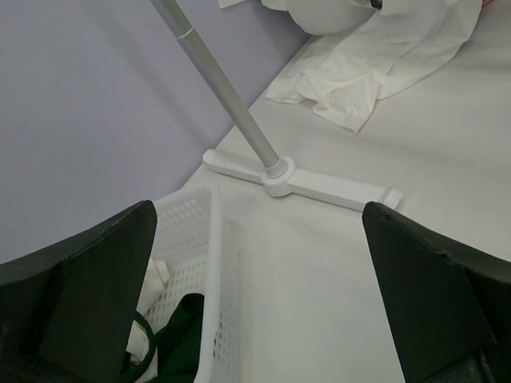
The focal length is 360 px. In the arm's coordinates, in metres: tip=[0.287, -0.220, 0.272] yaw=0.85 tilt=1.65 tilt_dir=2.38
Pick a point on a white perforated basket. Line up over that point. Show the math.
White perforated basket: at (209, 275)
Where the gripper would land: (417, 374)
Gap right in the picture ~ -0.158 m
Gap up in the picture ~ 0.086 m
Picture right, in the arm's axes = (cos(yaw), sin(yaw)) = (cos(0.85), sin(0.85)) = (0.660, 0.751)
Picture up, in the arm's axes = (-sin(yaw), cos(yaw)) = (-0.751, 0.660)
Move = gap right * picture right + gap up * picture up = -0.158 * (0.660, 0.751) + 0.086 * (-0.751, 0.660) = (-0.169, -0.062) m
Target = tip + move = (0.287, -0.220) + (-0.169, -0.062) = (0.118, -0.282) m
Distance to move = sqrt((-0.169)**2 + (-0.062)**2) = 0.180 m
Lined up to begin with (within 0.02 m)? 0.180 >= 0.02, so no
